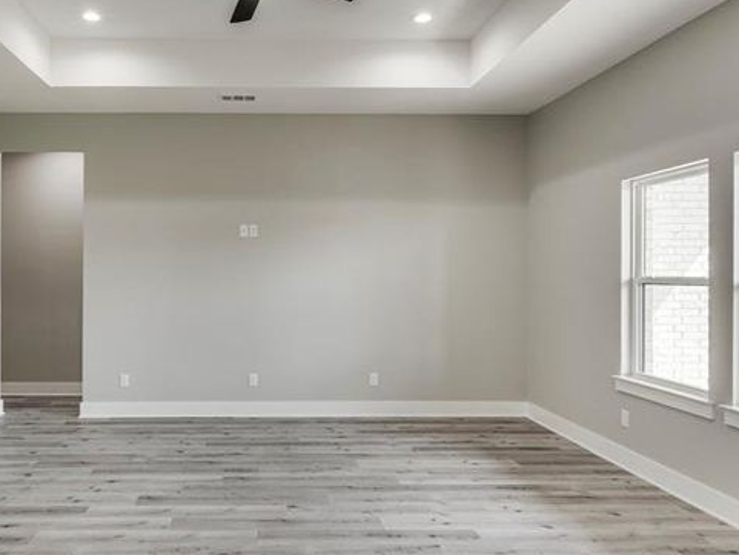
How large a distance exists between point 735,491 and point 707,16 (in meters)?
2.57

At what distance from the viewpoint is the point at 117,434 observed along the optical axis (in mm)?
4592

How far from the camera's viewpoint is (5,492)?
326 cm

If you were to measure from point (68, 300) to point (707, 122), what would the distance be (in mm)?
5869

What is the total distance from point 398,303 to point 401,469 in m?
1.88

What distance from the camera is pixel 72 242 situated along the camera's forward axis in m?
6.15

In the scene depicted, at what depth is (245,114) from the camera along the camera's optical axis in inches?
210

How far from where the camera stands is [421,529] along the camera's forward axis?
3.16 m

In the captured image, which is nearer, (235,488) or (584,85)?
(235,488)

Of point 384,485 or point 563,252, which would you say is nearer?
point 384,485

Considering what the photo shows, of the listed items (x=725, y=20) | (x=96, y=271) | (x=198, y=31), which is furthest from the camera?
(x=96, y=271)

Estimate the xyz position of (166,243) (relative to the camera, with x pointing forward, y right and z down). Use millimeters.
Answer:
(5235, -1906, -318)

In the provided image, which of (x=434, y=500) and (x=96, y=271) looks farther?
(x=96, y=271)

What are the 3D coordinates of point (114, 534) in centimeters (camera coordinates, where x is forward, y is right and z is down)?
(282, -130, 130)

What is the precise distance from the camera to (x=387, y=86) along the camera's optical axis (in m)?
4.76

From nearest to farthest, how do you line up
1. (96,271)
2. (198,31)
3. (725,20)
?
(725,20) < (198,31) < (96,271)

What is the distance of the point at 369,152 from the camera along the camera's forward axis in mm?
5589

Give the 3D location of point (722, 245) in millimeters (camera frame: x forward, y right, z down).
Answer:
(3656, 1890, -183)

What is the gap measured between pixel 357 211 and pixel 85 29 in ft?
9.10

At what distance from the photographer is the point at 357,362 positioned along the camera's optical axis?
5.57 metres

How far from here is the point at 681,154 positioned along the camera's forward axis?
3.91 meters

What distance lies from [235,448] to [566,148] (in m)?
3.60

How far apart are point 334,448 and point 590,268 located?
240 centimetres
